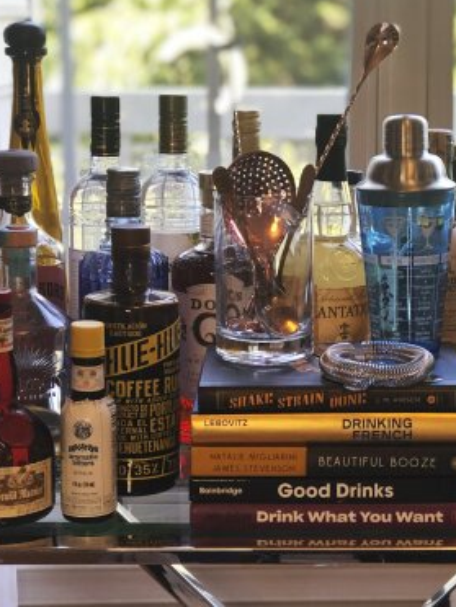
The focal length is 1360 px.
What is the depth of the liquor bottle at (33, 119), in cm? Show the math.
Endpoints: (25, 19), (44, 231)
Actual size ≈ 19.9 cm
Apparent size = sqrt((44 - 25)^2 + (231 - 19)^2) = 213 px
Distance = focal length * actual size / apparent size = 1360 * 19.9 / 213 = 127.1 cm
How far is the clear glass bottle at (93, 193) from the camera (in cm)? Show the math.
Endpoints: (115, 95), (68, 315)
Actual size ≈ 20.5 cm
Apparent size = sqrt((115 - 68)^2 + (315 - 95)^2) = 225 px
Distance = focal length * actual size / apparent size = 1360 * 20.5 / 225 = 123.9 cm
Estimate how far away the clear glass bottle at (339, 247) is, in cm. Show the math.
Endpoints: (336, 113), (341, 341)
Actual size ≈ 20.4 cm
Apparent size = sqrt((341 - 336)^2 + (341 - 113)^2) = 228 px
Distance = focal length * actual size / apparent size = 1360 * 20.4 / 228 = 121.7 cm
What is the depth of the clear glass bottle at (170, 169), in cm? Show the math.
Endpoints: (171, 94), (171, 261)
Actual size ≈ 15.8 cm
Apparent size = 261 - 94 = 167 px
Distance = focal length * actual size / apparent size = 1360 * 15.8 / 167 = 128.7 cm
